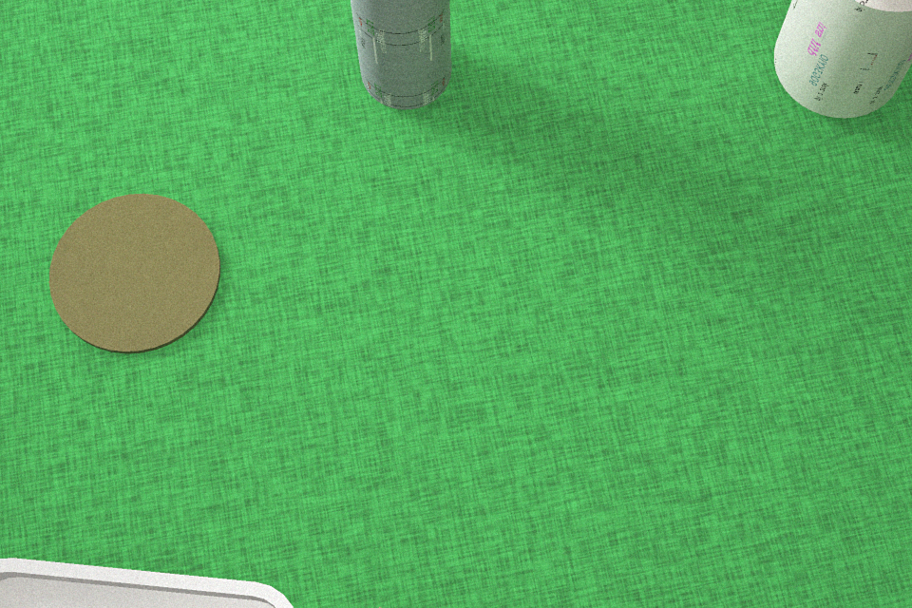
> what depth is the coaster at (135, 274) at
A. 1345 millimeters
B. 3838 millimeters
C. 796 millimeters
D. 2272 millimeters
C
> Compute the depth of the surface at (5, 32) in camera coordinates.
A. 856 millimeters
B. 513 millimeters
A
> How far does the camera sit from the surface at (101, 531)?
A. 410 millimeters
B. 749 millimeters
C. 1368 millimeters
B
